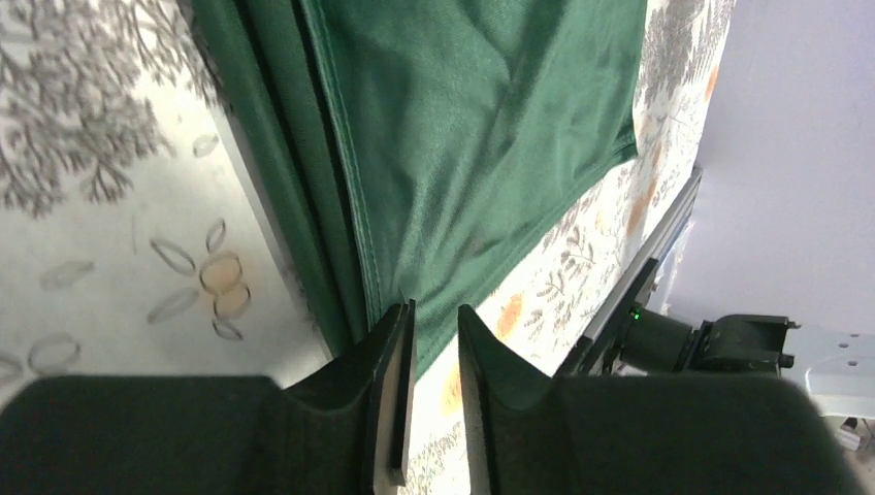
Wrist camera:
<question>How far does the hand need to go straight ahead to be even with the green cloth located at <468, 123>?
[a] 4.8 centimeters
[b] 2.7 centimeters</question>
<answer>[a] 4.8 centimeters</answer>
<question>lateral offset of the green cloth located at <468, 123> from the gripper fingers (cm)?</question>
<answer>1.2 centimeters right.</answer>
